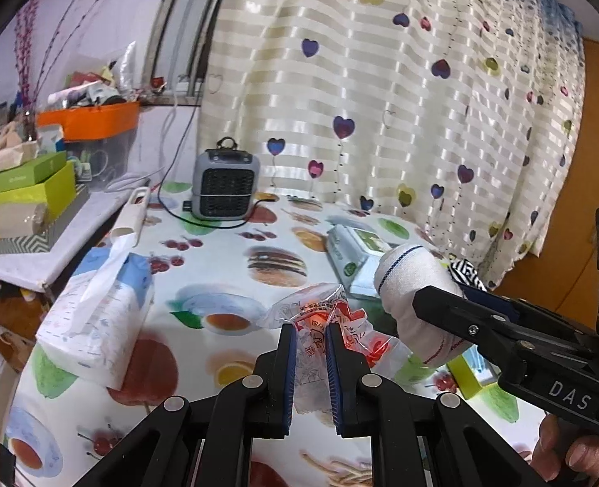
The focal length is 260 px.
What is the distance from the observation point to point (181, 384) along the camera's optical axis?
0.200m

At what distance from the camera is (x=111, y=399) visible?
0.158 m

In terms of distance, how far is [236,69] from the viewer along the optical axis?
470 millimetres

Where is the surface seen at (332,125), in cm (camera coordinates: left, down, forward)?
(-8.8, -32.3, 64.3)

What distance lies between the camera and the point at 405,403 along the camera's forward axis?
0.200 ft

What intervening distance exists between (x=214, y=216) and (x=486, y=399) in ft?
1.788

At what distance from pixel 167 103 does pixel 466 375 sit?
865 millimetres

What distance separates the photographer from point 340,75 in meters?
0.554

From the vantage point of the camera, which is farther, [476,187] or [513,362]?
[476,187]

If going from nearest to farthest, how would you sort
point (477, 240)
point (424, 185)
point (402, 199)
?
point (424, 185) → point (402, 199) → point (477, 240)

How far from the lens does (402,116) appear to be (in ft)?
1.976

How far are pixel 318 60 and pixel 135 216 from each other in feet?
1.741

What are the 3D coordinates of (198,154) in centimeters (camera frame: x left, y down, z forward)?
(26.5, -23.8, 61.0)

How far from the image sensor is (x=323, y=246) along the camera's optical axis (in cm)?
48.8

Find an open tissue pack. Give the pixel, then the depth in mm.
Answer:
[97,311], 166 mm

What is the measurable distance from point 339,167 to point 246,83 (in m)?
0.349

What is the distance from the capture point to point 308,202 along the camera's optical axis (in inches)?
26.27

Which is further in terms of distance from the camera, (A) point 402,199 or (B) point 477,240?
(B) point 477,240
